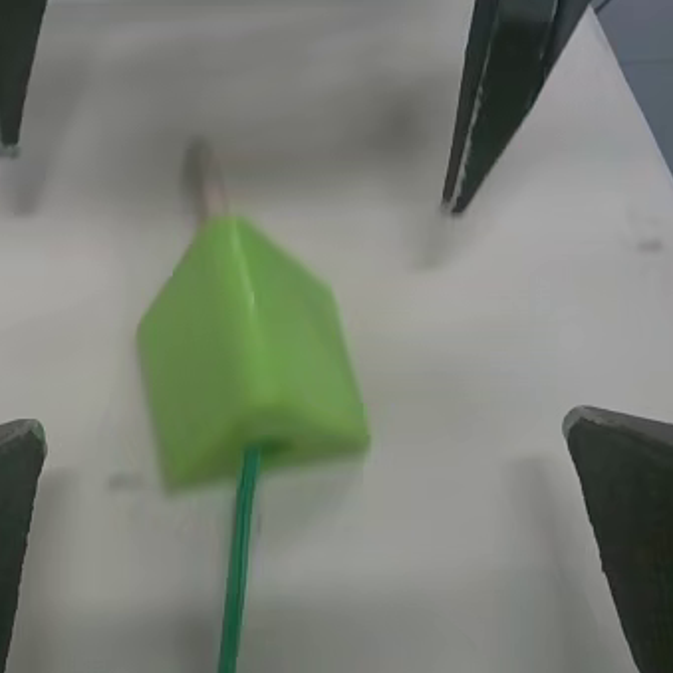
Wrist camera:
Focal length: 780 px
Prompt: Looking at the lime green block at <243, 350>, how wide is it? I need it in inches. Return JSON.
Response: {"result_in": 1.2}

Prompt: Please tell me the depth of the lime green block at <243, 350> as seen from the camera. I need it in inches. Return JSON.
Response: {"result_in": 4.0}

